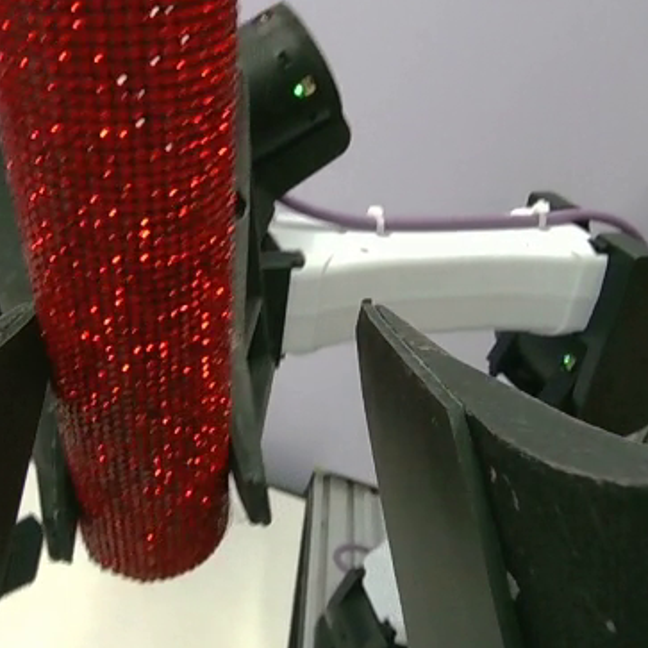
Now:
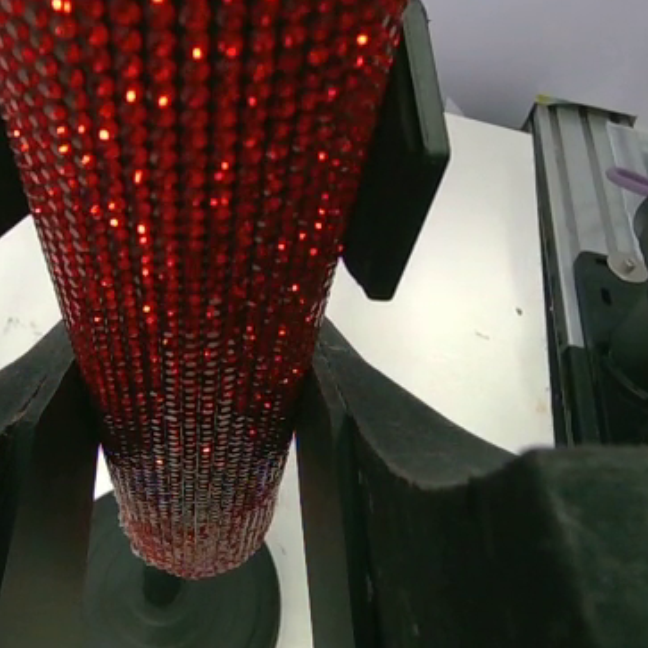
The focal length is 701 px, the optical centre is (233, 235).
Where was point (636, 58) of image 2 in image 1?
hidden
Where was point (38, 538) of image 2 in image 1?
on the gripper
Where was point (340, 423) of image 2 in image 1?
on the gripper
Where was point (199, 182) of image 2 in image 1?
moved
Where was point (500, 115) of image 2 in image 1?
[288, 477]
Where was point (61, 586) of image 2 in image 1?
on the gripper
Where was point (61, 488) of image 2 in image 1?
on the gripper
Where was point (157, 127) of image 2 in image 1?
moved
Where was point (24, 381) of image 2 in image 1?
on the gripper
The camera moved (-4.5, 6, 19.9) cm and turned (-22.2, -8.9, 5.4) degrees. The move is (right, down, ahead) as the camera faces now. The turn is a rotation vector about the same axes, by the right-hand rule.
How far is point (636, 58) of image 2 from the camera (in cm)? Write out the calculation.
In image 1: hidden, so can't triangulate
Estimated depth ≈ 61.5 cm
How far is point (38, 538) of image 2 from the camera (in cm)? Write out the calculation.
In image 1: it moves with the camera, so can't triangulate
Estimated depth ≈ 8.6 cm
